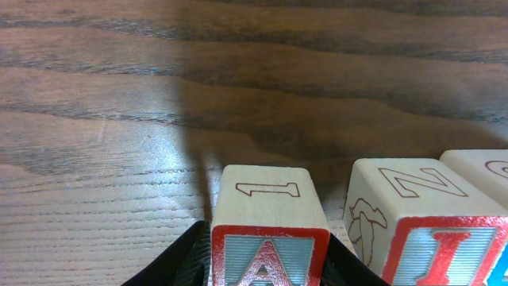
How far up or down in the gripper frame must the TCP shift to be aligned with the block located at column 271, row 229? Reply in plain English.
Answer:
The vertical component of the block located at column 271, row 229's offset from the gripper axis, in the wrist image, is 0.024 metres up.
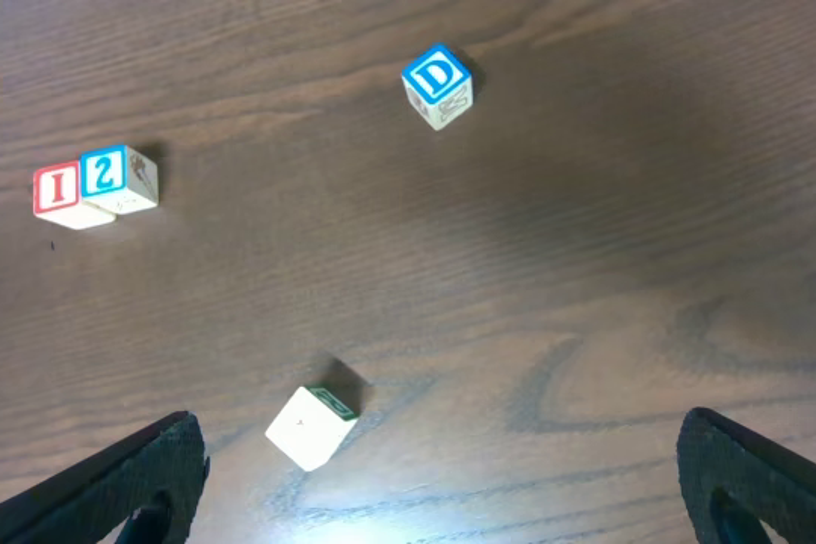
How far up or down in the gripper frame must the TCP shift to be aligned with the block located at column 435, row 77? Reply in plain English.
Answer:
The vertical component of the block located at column 435, row 77's offset from the gripper axis, in the wrist image, is 0.055 metres up.
